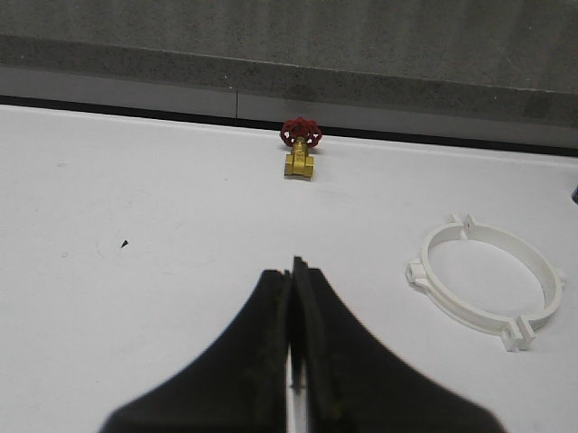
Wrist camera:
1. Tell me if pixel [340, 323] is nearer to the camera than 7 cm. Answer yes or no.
no
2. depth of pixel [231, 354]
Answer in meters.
approx. 0.078 m
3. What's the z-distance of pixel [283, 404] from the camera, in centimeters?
approx. 6.6 cm
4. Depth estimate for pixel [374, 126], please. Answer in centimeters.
approx. 60.3 cm
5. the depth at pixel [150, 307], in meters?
approx. 0.373 m
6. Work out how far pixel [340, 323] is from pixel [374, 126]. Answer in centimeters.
approx. 53.6 cm
